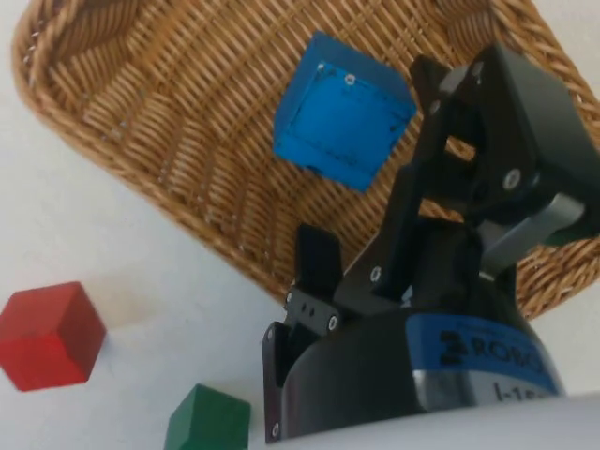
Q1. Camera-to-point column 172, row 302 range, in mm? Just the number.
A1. 406

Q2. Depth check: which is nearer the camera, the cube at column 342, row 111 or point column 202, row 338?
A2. cube at column 342, row 111

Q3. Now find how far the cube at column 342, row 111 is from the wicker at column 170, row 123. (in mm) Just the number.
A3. 98

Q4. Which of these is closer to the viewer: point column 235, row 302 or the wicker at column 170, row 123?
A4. wicker at column 170, row 123

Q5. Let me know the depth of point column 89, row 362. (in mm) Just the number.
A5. 386

